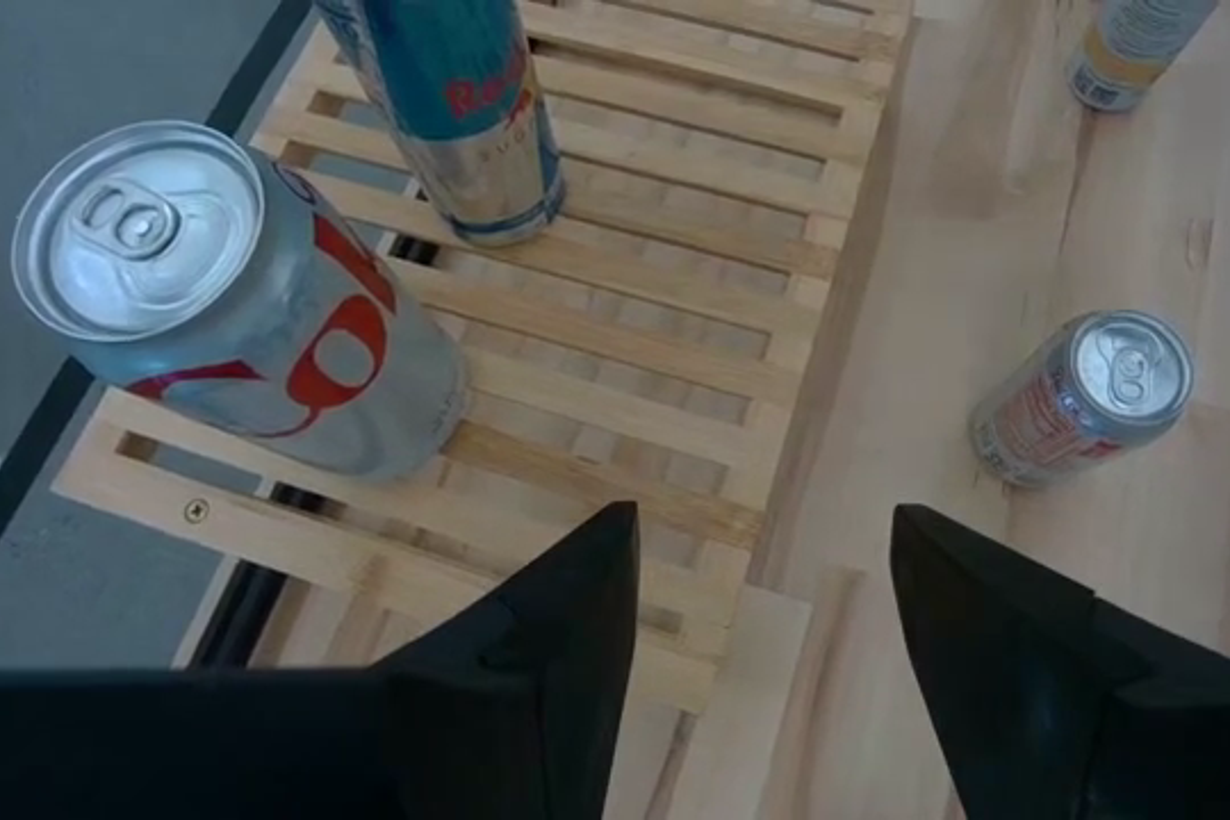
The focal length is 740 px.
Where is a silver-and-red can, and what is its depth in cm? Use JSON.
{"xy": [233, 297], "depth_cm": 15.6}
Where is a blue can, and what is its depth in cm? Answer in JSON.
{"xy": [472, 112], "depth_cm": 21.9}
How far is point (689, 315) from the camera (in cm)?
29.5
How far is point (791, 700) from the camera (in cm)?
39.9
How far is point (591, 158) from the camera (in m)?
0.302
